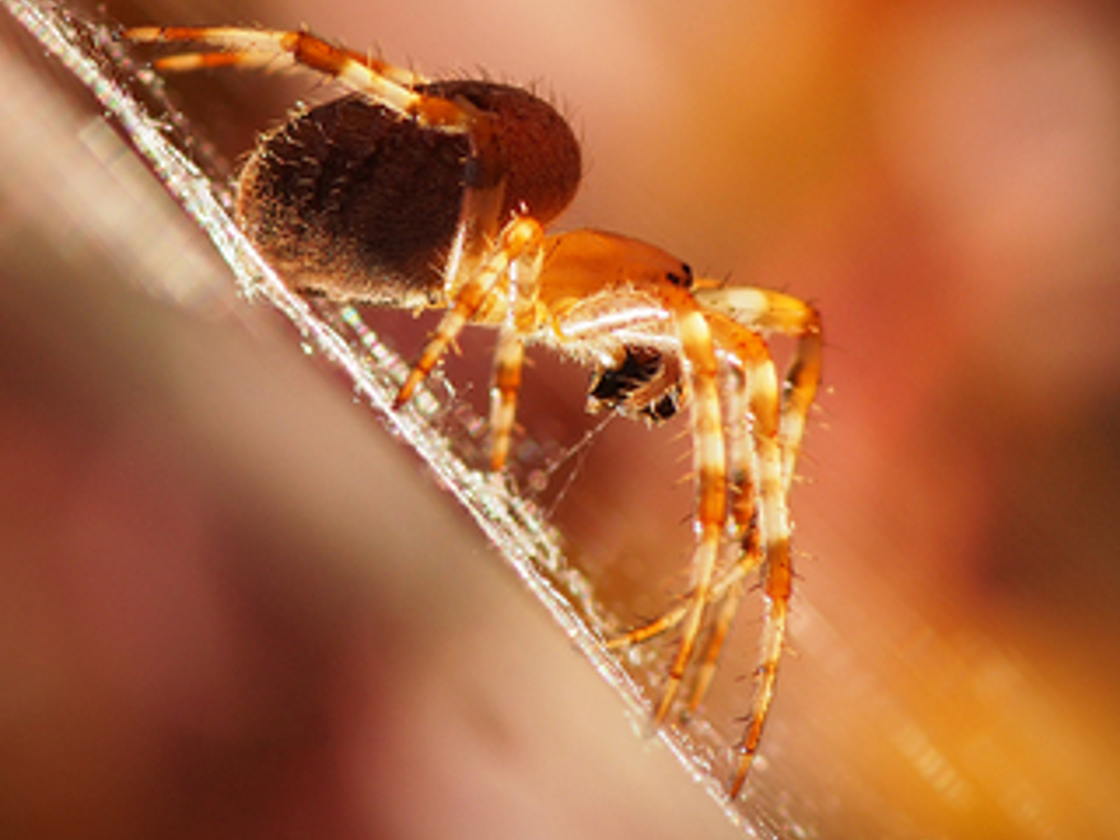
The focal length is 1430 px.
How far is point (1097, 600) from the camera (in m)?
0.035
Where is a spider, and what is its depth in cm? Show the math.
Position in the image: (533, 285)
Edge pixels: (141, 26), (792, 572)
Apparent size = √((792 − 141)² + (572 − 26)²) = 850 px
Physical size ≈ 1.5 cm
Depth = focal length × physical size ÷ apparent size = 1430 × 1.5 ÷ 850 = 2.5 cm
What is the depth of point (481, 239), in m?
0.025
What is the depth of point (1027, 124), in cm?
3.7
